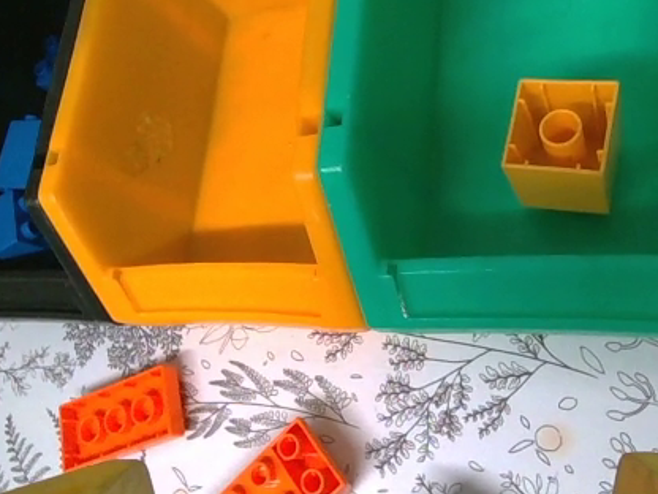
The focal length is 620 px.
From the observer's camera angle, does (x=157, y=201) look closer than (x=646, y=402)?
No

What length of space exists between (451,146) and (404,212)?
0.048m

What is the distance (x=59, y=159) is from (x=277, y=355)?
11.7 centimetres

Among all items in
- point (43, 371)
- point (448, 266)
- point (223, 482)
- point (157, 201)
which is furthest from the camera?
point (43, 371)

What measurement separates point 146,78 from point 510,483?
0.741 feet

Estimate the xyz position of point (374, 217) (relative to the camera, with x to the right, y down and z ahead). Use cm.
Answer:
(1.5, -0.9, 19.6)

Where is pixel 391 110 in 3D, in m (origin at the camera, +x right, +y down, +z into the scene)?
(0.022, -0.048, 0.214)

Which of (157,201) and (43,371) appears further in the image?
(43,371)

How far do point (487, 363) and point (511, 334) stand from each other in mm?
14

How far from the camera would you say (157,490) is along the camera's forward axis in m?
0.280

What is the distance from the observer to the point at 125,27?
274 mm

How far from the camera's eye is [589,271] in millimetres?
175

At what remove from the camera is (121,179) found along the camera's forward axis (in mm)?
268

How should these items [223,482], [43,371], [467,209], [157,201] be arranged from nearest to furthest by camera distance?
[467,209] < [223,482] < [157,201] < [43,371]

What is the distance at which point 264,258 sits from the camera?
28.1 centimetres

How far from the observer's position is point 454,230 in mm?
239

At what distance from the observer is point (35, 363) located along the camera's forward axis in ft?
1.107

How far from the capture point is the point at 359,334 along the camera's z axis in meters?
0.253

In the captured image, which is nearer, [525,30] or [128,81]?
[525,30]

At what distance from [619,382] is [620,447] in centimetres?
2.1

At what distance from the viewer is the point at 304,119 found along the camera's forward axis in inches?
7.72

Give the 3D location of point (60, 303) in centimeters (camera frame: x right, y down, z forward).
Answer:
(-12.2, 2.6, 29.0)

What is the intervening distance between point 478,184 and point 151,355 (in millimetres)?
174
